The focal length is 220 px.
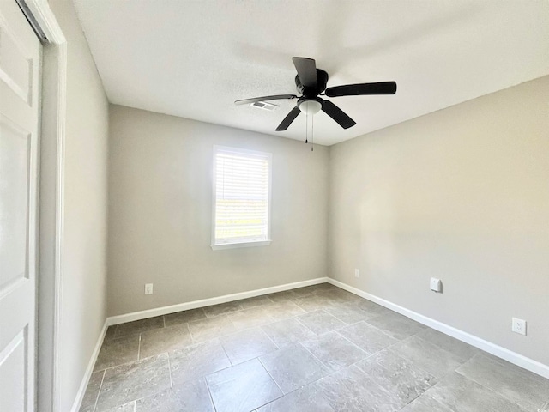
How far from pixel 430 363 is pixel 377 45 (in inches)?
102

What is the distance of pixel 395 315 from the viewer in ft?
9.05

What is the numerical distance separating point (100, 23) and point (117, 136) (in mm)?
1318

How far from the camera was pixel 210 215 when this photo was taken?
296 cm

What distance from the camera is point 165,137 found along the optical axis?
8.84ft

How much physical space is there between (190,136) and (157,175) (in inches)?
25.8

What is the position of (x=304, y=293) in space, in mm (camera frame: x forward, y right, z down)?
(3418, 461, 1368)

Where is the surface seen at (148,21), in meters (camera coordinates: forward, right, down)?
(1.37, -0.79, -1.16)

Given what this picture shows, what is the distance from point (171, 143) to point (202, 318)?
2.15 meters

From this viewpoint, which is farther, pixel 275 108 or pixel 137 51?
pixel 275 108

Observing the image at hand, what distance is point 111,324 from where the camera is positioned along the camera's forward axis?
95.5 inches

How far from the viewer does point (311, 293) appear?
346 centimetres

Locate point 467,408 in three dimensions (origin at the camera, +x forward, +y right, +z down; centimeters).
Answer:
(148, 130, 136)

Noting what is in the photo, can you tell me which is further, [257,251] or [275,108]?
[257,251]

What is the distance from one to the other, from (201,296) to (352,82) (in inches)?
118

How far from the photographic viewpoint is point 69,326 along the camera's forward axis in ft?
4.19

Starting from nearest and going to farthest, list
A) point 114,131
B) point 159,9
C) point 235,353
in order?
point 159,9 < point 235,353 < point 114,131

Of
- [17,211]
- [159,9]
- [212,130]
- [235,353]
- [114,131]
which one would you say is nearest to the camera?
[17,211]

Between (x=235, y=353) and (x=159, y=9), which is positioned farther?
(x=235, y=353)

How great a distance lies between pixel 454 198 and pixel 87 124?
340 cm

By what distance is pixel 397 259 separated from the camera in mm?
2881

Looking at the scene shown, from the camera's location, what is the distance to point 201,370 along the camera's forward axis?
178cm

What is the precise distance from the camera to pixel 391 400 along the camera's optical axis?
1522 mm
